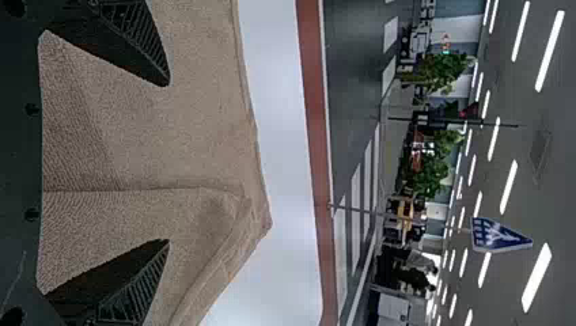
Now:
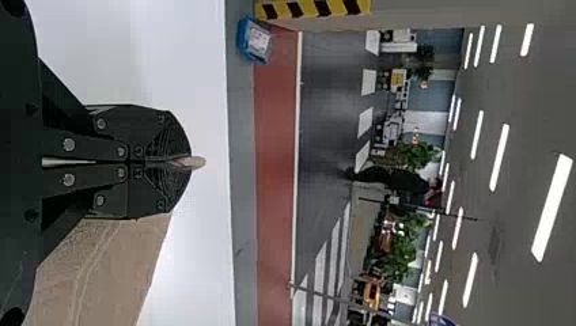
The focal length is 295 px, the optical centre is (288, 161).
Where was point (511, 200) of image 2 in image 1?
[562, 97]
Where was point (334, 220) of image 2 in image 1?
[366, 141]
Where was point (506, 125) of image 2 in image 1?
[560, 12]
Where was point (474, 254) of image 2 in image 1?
[513, 161]
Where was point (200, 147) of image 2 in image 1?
out of view
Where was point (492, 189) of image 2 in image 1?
[538, 89]
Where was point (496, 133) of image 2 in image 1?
[546, 26]
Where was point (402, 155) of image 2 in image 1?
[432, 68]
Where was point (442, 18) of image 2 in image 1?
out of view
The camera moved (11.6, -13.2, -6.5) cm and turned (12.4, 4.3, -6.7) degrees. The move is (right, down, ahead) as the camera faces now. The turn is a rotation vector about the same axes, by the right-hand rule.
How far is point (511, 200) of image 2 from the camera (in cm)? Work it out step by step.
In image 1: (562, 97)
Lens distortion: small
Corrected for the turn = (562, 97) rotated by (-12.4, -4.3, 6.7) degrees = (522, 192)
Shift in x = 522 - 511 = 11 px
Pixels from centre = 522 - 288 = 234 px
Depth = (focal length * move right - pixels from centre * move ahead) / shift = (295 * 11.6 - 234 * (-6.5)) / 11 = (3422 - (-1521)) / 11 = 4943 / 11 = 449.4 cm
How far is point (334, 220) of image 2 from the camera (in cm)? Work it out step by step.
In image 1: (366, 141)
Lens distortion: small
Corrected for the turn = (366, 141) rotated by (-12.4, -4.3, 6.7) degrees = (342, 213)
Shift in x = 342 - 334 = 8 px, too small to triangulate
Depth by eye ≈ 552.7 cm
